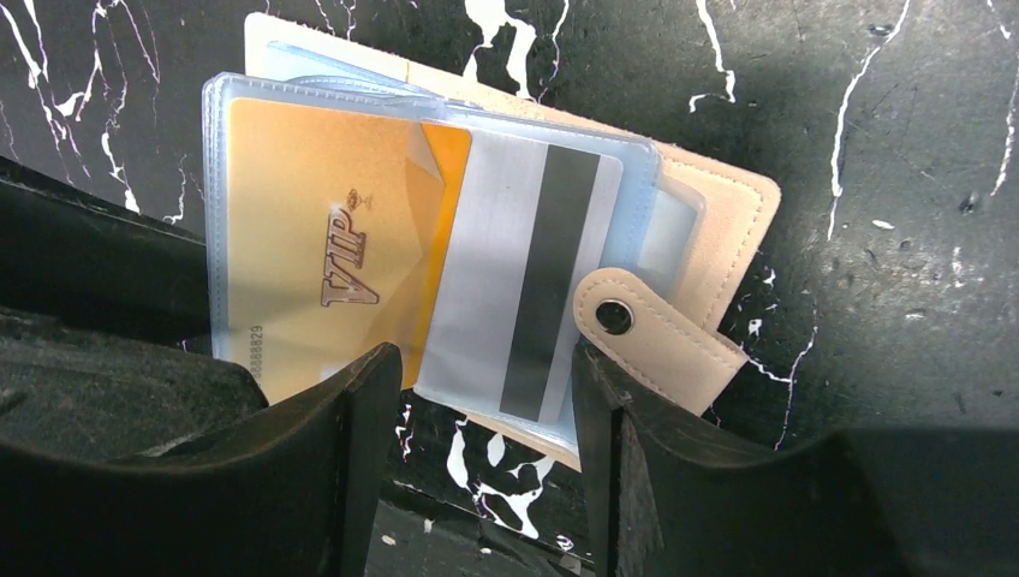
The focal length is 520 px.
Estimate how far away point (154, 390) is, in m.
0.088
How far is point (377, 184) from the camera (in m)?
0.125
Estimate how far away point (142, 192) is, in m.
0.213
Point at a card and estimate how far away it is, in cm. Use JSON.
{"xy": [345, 179], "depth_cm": 11.9}
